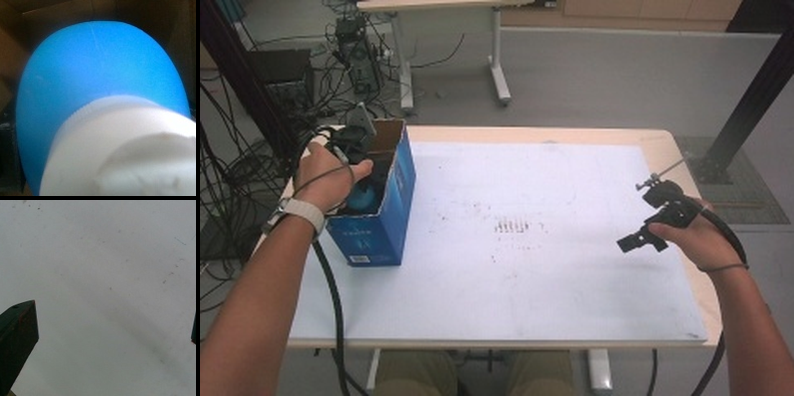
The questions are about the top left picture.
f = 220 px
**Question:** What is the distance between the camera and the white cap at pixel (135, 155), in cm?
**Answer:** I'd say 5.3 cm.

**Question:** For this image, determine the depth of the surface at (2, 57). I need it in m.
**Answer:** Close to 0.111 m.

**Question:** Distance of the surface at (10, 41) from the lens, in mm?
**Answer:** 138 mm or so.

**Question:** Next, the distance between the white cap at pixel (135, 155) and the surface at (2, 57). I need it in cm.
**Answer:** Looks like 9.0 cm.

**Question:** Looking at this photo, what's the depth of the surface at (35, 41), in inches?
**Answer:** The surface at (35, 41) sits about 8.1 in away.

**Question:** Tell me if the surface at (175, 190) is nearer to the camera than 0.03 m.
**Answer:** no

